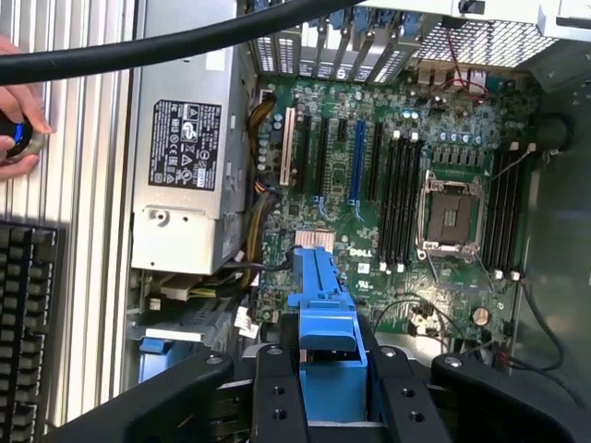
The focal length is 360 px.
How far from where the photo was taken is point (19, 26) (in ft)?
1.40

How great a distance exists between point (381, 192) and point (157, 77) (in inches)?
10.54

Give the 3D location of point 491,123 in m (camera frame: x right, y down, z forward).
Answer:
(0.231, -0.120, 0.423)

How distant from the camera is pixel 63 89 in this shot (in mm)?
436

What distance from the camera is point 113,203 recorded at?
445 mm

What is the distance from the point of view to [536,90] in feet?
1.39

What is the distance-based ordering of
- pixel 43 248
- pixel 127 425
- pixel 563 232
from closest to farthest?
1. pixel 127 425
2. pixel 563 232
3. pixel 43 248

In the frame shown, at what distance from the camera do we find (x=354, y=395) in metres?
0.11

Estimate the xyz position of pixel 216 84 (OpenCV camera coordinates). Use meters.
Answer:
(-0.059, -0.105, 0.270)

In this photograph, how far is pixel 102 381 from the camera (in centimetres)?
46.1

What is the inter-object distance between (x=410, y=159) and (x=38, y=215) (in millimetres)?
455

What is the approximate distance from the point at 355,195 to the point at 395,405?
0.35 metres

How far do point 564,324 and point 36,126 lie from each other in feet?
2.00

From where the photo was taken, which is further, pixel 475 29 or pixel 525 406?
pixel 475 29

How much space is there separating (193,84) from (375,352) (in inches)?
9.35

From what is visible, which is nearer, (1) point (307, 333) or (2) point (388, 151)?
(1) point (307, 333)

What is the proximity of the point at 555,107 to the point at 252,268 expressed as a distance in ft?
1.22

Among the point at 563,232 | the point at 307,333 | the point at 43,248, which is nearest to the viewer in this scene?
the point at 307,333

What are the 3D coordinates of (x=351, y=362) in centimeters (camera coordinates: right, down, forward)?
(1.7, 4.2, 11.1)

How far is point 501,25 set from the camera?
28.1cm

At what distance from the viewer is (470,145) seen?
423 millimetres

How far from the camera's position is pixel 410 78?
1.332ft
